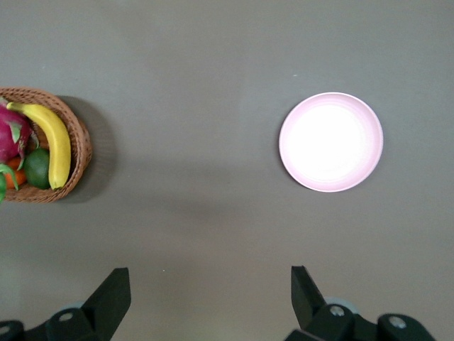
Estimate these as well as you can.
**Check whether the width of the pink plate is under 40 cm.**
Yes

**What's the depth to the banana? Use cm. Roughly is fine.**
Approximately 56 cm.

